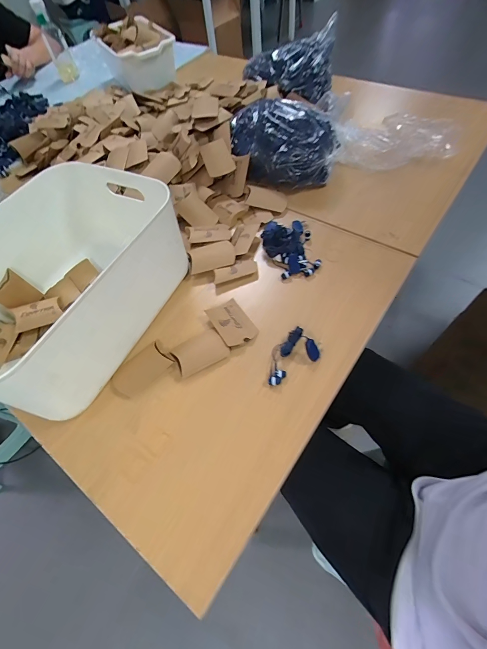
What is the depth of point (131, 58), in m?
0.936
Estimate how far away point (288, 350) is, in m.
0.440
